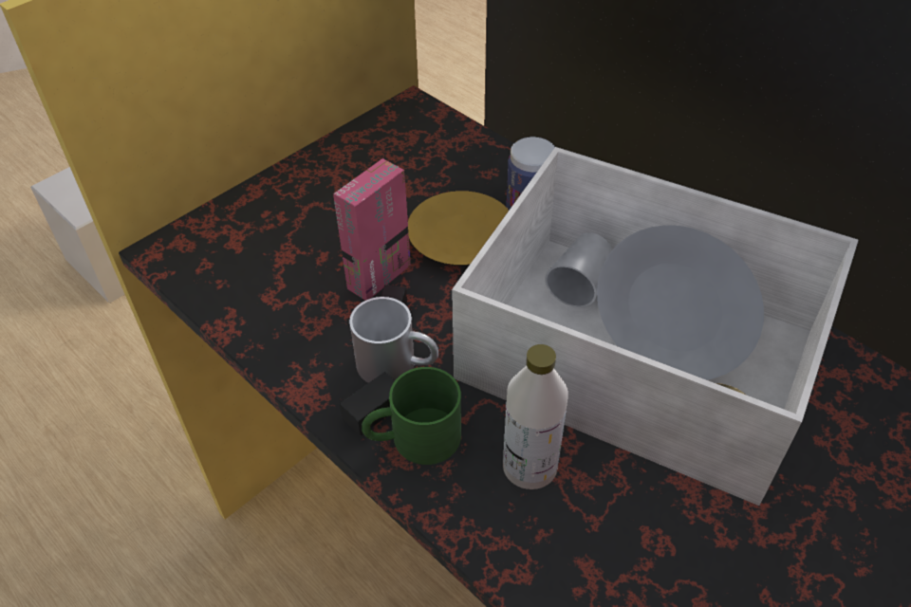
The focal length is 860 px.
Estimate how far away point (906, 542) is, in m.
0.964
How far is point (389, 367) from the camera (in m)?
1.090
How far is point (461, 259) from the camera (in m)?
1.257
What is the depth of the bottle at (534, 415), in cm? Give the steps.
Real span ≈ 6.2 cm
Edge pixels: (506, 414), (564, 418)
Span in pixels = √((564 − 506)² + (418 − 414)²) = 58 px
Depth = focal length × real span ÷ span in pixels = 860 × 6.2 ÷ 58 = 91.9 cm
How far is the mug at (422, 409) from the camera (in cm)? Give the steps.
Real span ≈ 11.0 cm
Edge pixels: (400, 452), (444, 371)
Span in pixels = √((444 − 400)² + (452 − 371)²) = 92 px
Depth = focal length × real span ÷ span in pixels = 860 × 11.0 ÷ 92 = 102.8 cm
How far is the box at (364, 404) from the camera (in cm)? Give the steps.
Real span ≈ 7.8 cm
Edge pixels: (347, 423), (391, 378)
Span in pixels = √((391 − 347)² + (423 − 378)²) = 63 px
Depth = focal length × real span ÷ span in pixels = 860 × 7.8 ÷ 63 = 106.5 cm
